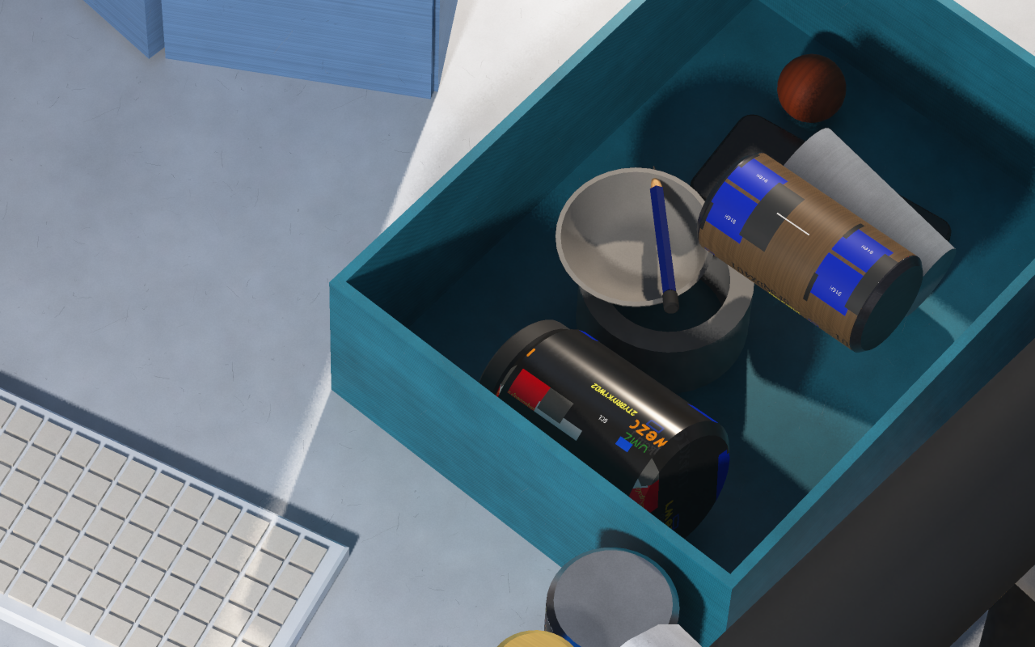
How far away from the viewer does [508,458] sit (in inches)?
95.98

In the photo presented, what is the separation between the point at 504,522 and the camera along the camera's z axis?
2.502m

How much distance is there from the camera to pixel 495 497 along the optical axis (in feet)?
8.162

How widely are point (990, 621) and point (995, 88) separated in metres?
0.369

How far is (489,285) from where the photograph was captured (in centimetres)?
258.7

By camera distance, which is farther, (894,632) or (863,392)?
(863,392)

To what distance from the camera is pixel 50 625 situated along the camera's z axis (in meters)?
2.444

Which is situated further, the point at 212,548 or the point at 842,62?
the point at 842,62

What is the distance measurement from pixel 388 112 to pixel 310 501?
0.926 ft

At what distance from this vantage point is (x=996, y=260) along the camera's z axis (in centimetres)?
260.7

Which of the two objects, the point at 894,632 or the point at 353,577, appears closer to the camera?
the point at 894,632

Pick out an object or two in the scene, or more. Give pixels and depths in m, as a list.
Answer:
- ball [811, 88]: 2.623 m
- jar [614, 420]: 2.421 m

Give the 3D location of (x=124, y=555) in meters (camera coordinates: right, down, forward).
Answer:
(-0.228, 0.134, 2.466)

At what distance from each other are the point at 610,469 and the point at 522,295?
0.204 metres

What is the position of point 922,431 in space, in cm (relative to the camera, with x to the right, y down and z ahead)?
(23.5, 6.3, 247.2)

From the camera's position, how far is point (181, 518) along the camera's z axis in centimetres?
248.0

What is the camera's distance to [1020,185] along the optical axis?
2.636m

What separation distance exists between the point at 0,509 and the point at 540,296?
35.5 cm
